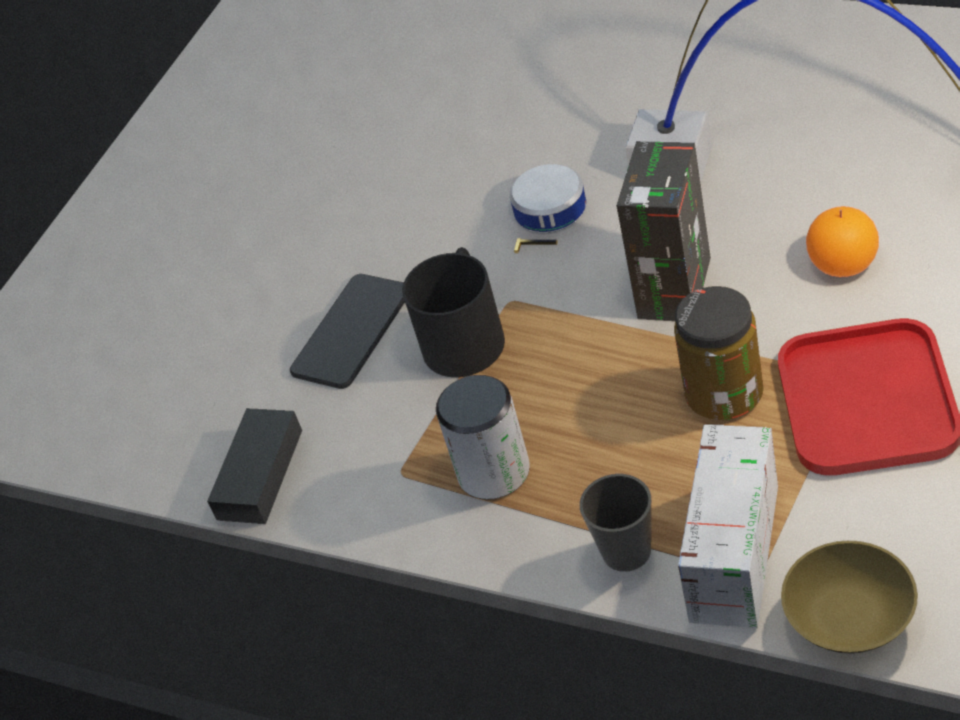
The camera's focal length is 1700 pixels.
### How far apart are the cup seen at (616, 511) and the block seen at (255, 466) in real space, point to point in centimetres?
It's about 38 centimeters.

### How far apart are point (111, 276) and point (530, 264) in real space, point to point in centimetres?
It's about 51 centimeters.

### How far apart are the box seen at (729, 526) and the hex key seen at (533, 242) in real space, point to point in centimetres?
It's about 53 centimeters.

### How far apart are point (710, 138) and point (936, 297) in real space, point to point in centimetres?
It's about 35 centimeters.

### How far apart are point (647, 259) and point (846, 398) in real space, point to point in centimetres?
It's about 24 centimeters.

### Does the block seen at (255, 466) sit beyond the 400 centimeters mark from the camera? (yes/no)
no

